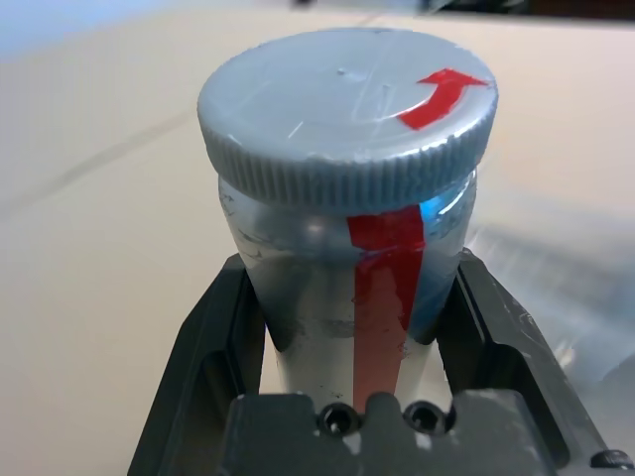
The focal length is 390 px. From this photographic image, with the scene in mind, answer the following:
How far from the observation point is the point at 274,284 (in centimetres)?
8.1

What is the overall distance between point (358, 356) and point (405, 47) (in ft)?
0.219

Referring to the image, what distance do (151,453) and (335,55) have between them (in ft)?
0.257

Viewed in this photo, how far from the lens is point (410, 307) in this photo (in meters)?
0.082

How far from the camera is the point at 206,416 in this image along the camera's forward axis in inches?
2.93

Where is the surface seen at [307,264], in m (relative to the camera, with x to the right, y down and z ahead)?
(-0.002, 0.004, 0.072)

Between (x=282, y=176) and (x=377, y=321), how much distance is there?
4.0cm

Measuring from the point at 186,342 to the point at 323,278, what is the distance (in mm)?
33

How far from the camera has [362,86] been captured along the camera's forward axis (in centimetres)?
6.7

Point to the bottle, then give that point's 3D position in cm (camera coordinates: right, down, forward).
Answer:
(328, 288), at (0.2, 0.9, 7.5)

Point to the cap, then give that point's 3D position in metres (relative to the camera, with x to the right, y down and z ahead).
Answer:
(336,119), at (0.003, -0.019, 0.061)

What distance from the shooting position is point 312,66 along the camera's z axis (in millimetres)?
73

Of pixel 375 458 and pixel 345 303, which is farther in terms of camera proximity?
pixel 345 303

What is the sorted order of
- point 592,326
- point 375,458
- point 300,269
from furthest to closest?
1. point 592,326
2. point 300,269
3. point 375,458

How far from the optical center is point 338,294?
2.97 inches

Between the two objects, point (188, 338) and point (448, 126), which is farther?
point (188, 338)

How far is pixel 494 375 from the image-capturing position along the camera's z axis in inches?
3.11

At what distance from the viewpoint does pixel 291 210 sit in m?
0.064

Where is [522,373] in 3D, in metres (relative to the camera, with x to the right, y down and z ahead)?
(0.038, 0.025, 0.072)
